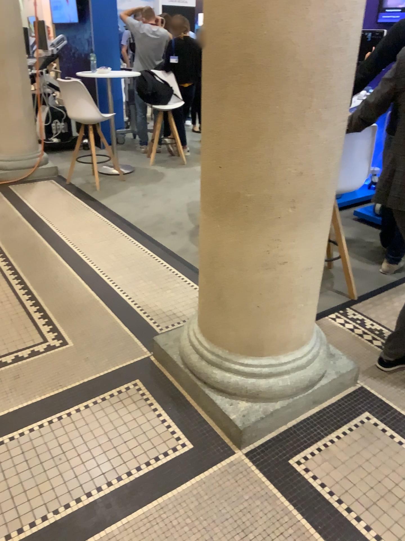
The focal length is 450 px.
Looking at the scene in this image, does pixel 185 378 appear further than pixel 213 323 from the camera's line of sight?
Yes

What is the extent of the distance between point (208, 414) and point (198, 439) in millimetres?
130

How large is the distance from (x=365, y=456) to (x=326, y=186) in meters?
1.06

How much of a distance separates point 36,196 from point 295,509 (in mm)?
3960

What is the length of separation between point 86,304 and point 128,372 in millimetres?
702

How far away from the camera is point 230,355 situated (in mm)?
1917

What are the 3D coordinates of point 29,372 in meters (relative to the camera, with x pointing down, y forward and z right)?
(0.50, 2.19, -0.84)

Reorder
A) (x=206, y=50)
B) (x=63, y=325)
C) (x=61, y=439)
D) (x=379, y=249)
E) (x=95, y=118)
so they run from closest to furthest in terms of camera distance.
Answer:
(x=206, y=50) < (x=61, y=439) < (x=63, y=325) < (x=379, y=249) < (x=95, y=118)

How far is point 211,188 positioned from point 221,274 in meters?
0.34

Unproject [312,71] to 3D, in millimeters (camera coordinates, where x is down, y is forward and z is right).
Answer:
(-610, 1400, 337)

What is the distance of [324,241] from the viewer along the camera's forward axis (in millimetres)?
1735

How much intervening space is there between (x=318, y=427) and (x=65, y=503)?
1038 mm

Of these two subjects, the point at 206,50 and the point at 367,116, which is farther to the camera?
the point at 367,116

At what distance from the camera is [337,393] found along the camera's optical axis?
2094 millimetres

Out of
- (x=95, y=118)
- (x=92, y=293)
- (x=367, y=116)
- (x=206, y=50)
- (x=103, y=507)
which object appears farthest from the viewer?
(x=95, y=118)

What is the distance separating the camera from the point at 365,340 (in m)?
2.46

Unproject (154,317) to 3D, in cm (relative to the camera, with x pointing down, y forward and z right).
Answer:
(28, 263, -29)

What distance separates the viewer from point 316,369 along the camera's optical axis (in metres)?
1.98

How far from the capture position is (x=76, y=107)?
4.48m

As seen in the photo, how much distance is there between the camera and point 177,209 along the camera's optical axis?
14.0 ft

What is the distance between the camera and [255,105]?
145 cm

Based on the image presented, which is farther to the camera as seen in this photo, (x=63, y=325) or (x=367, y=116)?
(x=63, y=325)

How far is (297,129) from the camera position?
4.83ft
